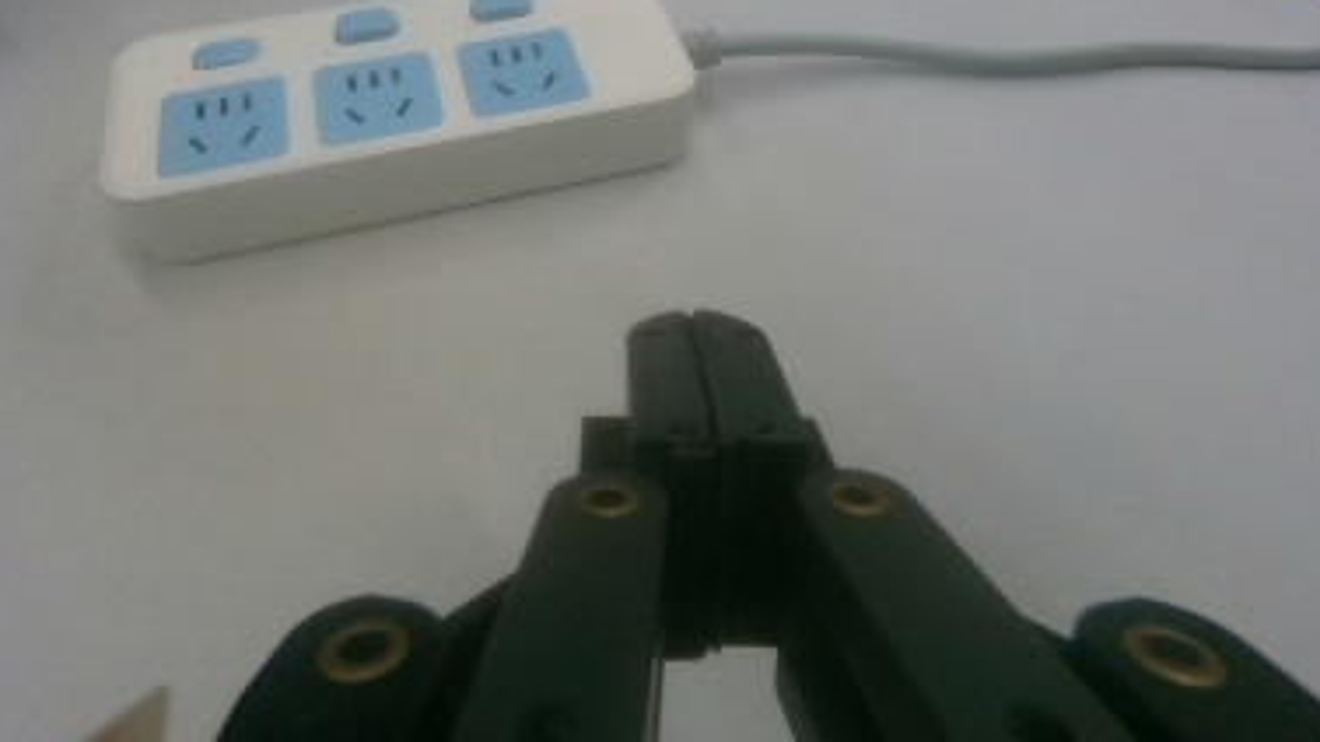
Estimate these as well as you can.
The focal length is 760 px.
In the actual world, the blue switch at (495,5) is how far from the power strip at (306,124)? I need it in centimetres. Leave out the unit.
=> 7.0
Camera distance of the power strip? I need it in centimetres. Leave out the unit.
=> 21.0
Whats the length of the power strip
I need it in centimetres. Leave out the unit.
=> 16.3
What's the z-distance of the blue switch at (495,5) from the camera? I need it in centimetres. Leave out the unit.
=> 23.7
